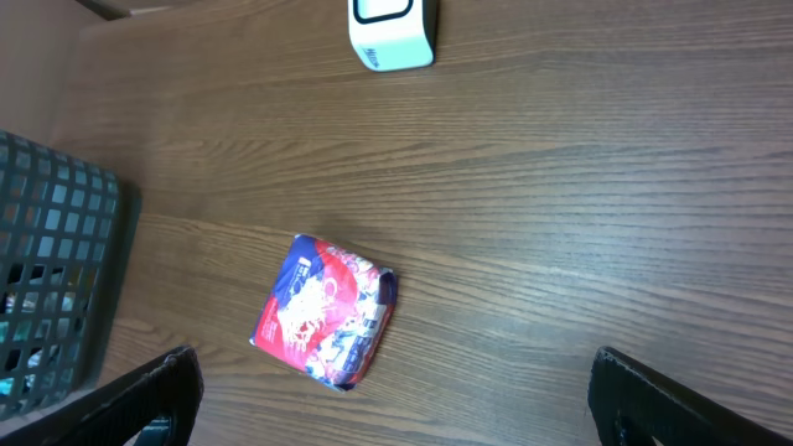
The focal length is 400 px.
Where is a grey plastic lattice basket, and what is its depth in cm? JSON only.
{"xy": [70, 209], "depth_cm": 51.8}
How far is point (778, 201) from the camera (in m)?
0.31
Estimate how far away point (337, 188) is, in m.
0.49
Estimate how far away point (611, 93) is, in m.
0.38
